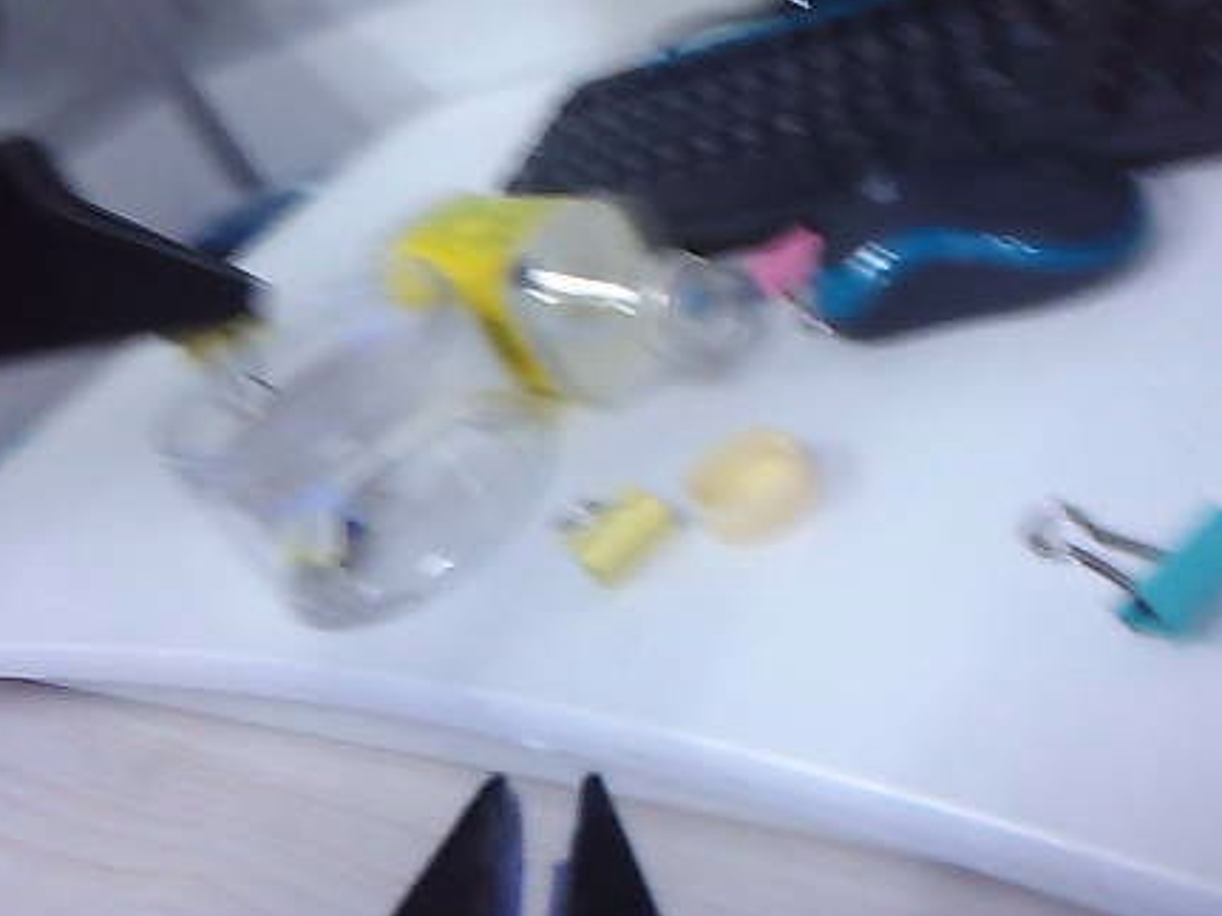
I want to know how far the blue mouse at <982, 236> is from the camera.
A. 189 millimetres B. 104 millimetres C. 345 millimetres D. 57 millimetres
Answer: C.
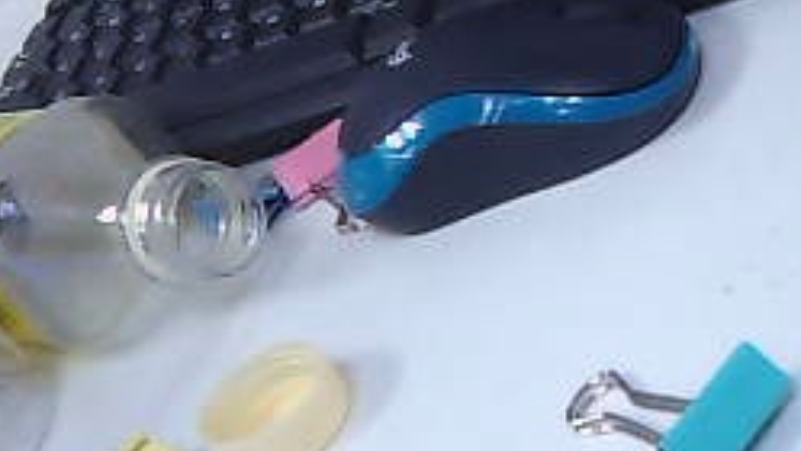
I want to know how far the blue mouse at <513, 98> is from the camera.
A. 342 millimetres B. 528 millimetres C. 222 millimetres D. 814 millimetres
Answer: A.
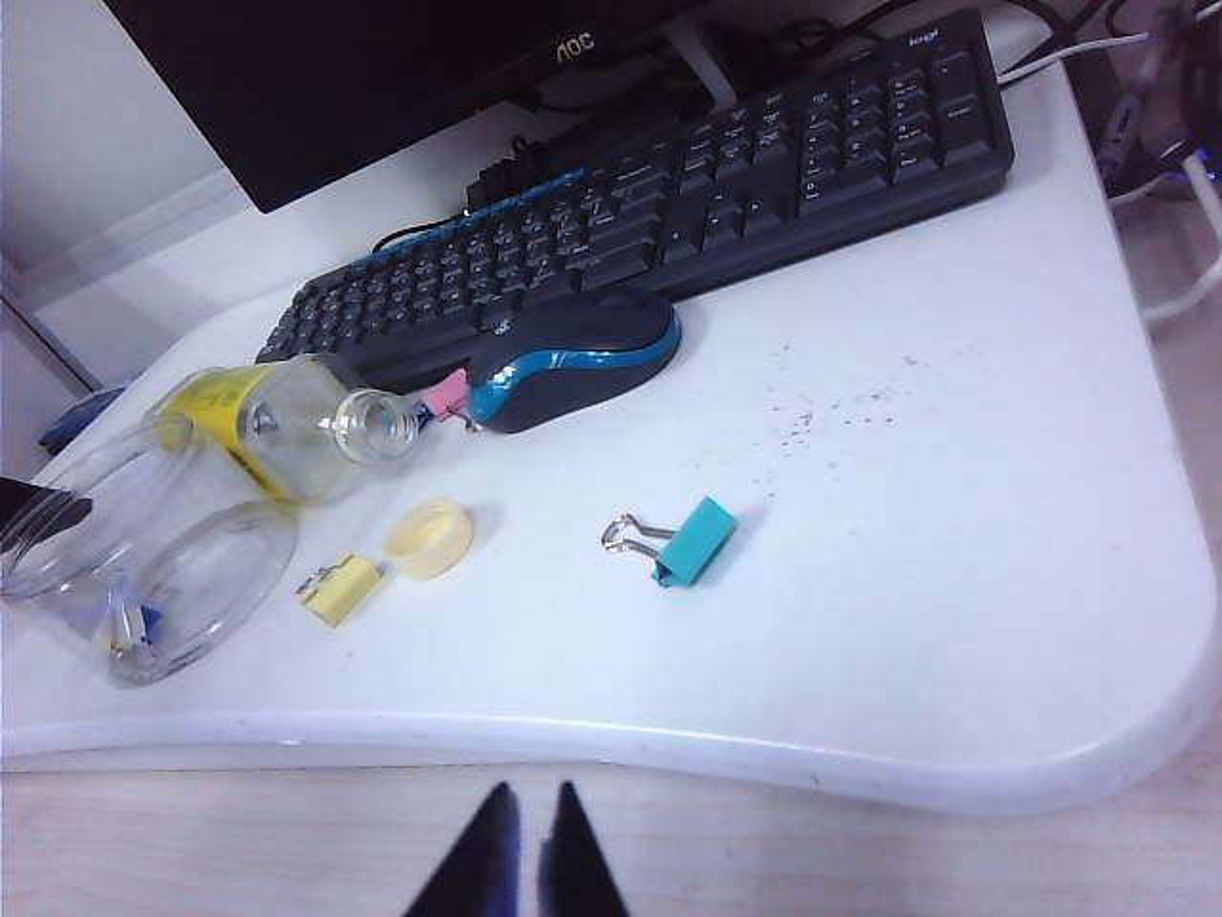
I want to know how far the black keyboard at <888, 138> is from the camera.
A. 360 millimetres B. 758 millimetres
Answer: A.
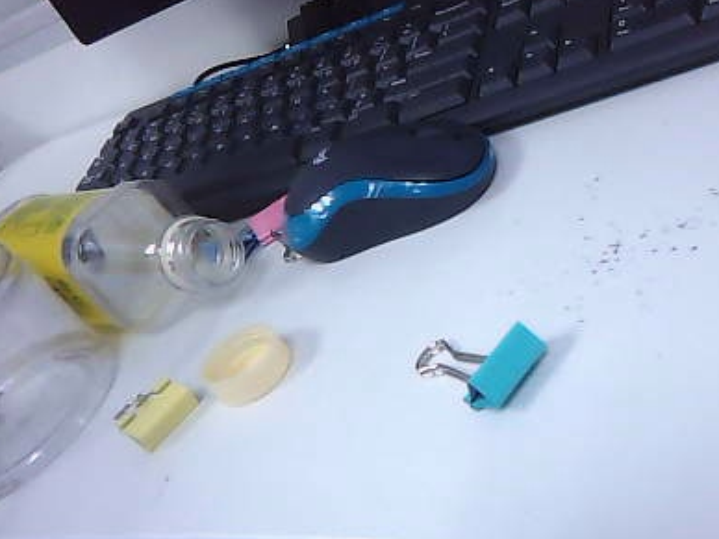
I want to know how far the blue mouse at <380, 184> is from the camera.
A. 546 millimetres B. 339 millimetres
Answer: B.
